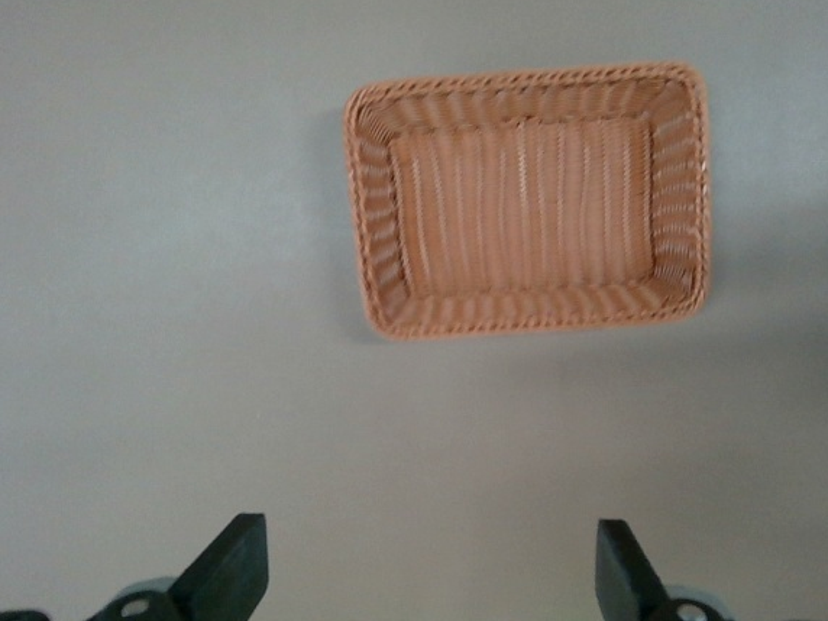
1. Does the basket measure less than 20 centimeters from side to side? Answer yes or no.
no
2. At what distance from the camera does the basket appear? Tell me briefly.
Looks like 59.8 centimeters.
